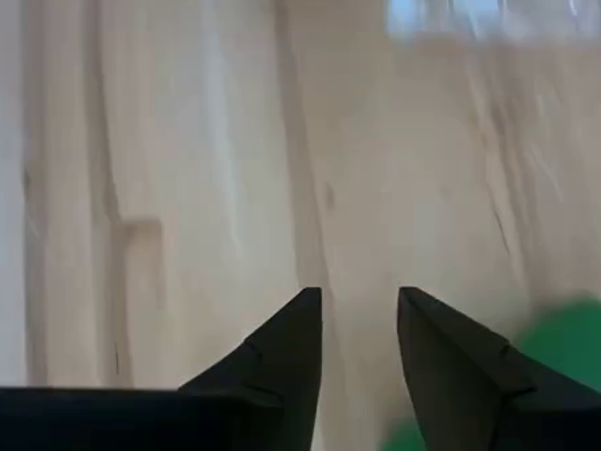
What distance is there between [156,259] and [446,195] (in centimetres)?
15.8

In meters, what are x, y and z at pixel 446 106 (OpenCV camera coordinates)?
(0.076, -0.062, 0.226)

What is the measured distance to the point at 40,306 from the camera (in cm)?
24.9

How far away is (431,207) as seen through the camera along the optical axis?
0.218m

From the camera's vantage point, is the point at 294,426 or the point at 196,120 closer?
the point at 294,426

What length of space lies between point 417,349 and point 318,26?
21.2 centimetres

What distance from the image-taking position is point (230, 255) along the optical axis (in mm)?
233

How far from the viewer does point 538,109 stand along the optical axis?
0.217 meters

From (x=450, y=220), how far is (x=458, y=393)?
0.156 meters

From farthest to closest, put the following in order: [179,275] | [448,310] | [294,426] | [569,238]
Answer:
[179,275] > [569,238] > [448,310] > [294,426]

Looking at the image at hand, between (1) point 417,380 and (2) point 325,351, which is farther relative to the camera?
(2) point 325,351

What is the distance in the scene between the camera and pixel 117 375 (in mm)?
233

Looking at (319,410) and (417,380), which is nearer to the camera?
(417,380)

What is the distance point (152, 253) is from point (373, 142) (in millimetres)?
135

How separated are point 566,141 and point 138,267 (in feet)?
0.762

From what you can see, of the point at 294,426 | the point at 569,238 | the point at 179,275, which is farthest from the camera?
the point at 179,275

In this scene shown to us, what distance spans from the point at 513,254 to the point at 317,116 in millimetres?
123

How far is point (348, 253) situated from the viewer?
22.2 centimetres

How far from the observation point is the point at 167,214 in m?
0.244

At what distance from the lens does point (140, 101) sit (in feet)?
0.856

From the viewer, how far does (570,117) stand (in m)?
0.213

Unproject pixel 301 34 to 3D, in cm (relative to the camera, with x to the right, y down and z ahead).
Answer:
(0.0, -10.9, 24.9)

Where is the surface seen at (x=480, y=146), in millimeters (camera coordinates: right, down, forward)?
(92, -40, 219)
